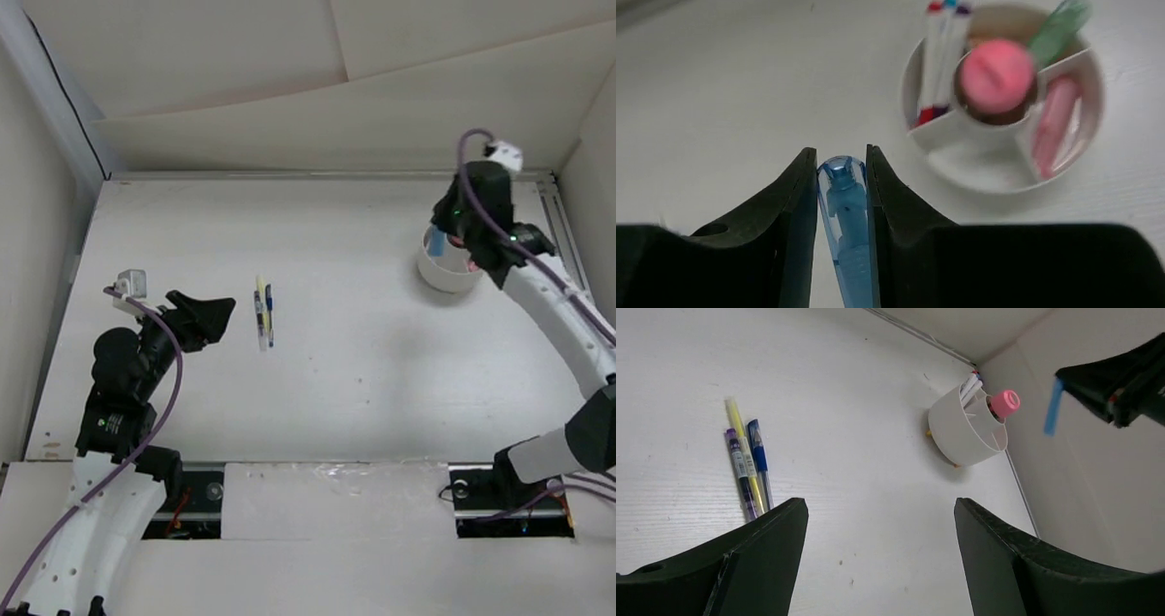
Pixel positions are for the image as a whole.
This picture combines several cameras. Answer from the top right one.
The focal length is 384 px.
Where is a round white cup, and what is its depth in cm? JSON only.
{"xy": [986, 168], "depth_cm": 36.3}
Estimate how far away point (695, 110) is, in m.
0.482
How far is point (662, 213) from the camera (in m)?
0.470
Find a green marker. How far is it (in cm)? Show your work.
Location: (1058, 30)
Edge pixels: (1045, 21), (1070, 42)
Apparent size = sqrt((1070 - 1045)^2 + (42 - 21)^2) = 33 px
Real size: about 2.2 cm
Depth = focal length * real size / apparent size = 384 * 2.2 / 33 = 25.6 cm
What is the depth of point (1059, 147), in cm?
26.5
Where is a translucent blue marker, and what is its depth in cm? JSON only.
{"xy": [847, 243], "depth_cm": 15.2}
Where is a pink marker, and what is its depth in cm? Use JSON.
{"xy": [1054, 124], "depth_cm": 26.7}
